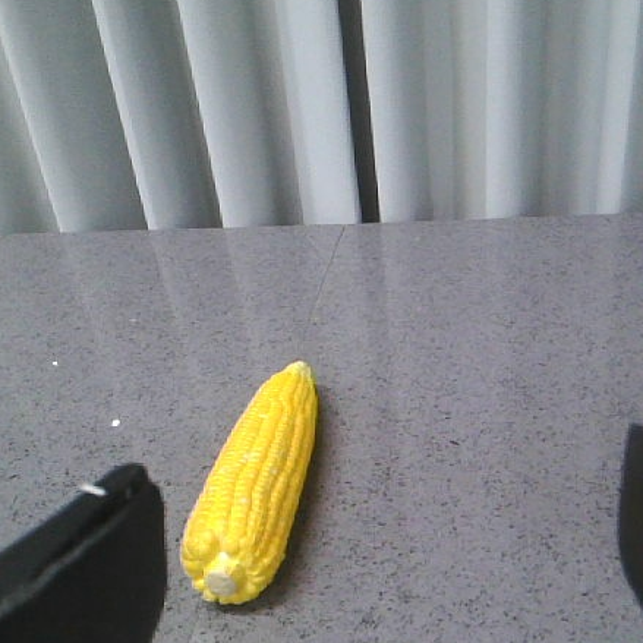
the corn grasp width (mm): 47
